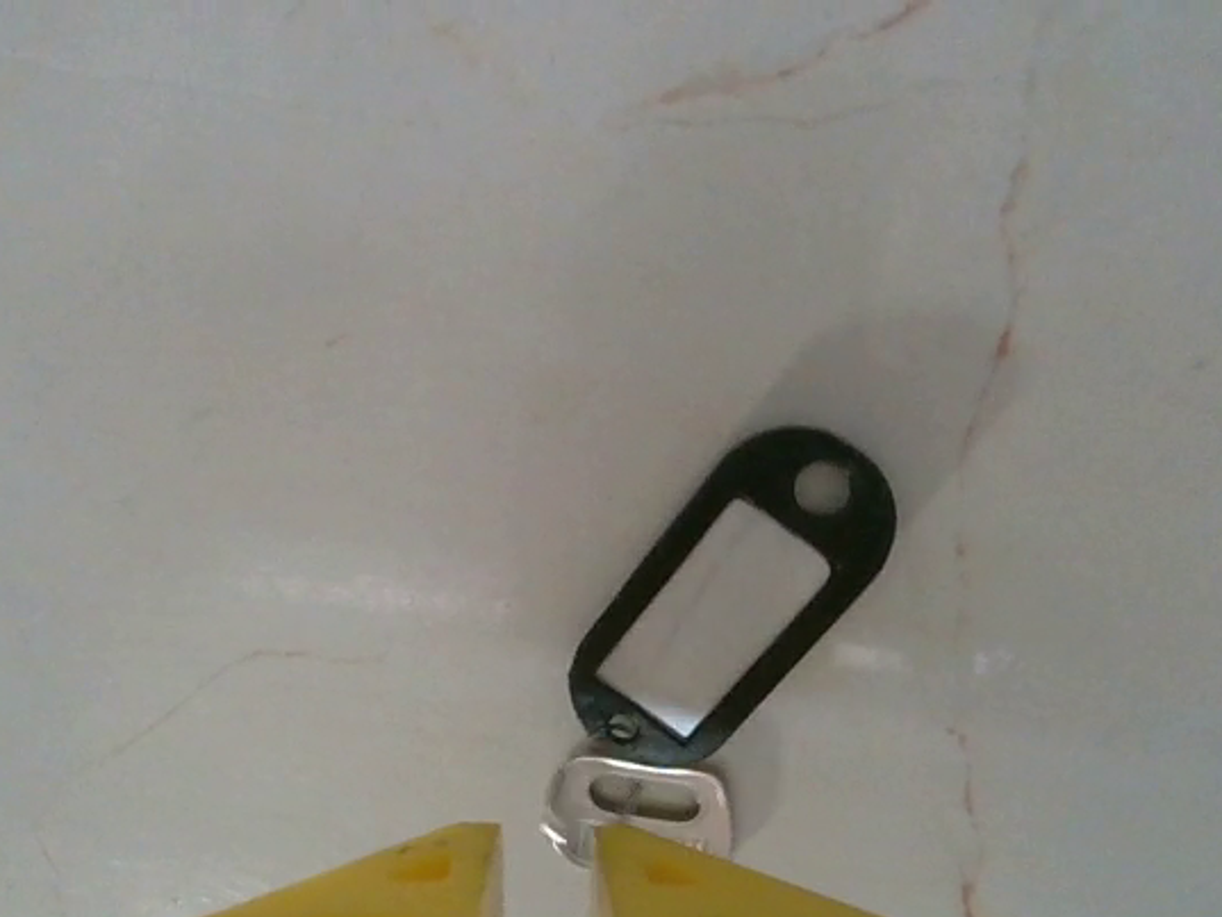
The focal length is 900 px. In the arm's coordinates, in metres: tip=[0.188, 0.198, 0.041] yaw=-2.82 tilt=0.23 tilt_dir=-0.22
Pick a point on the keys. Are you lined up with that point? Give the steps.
Keys: pixel (722, 604)
Spot straight below the gripper: (586, 732)
Offset right in the picture ≈ 0.016 m
Offset up in the picture ≈ 0.019 m
Picture right, in the arm's axes = (cos(yaw), sin(yaw)) = (cos(-2.82), sin(-2.82)) = (-0.949, -0.316)
Picture up, in the arm's axes = (-sin(yaw), cos(yaw)) = (0.316, -0.949)
Move = offset right × picture right + offset up × picture up = 0.016 × (-0.949, -0.316) + 0.019 × (0.316, -0.949) = (-0.009, -0.023) m
Goal = tip + move = (0.188, 0.198) + (-0.009, -0.023) = (0.179, 0.175) m
Length of the move = √((-0.009)² + (-0.023)²) = 0.025 m
Lined up (within 0.02 m)? 0.025 ≥ 0.02, so no
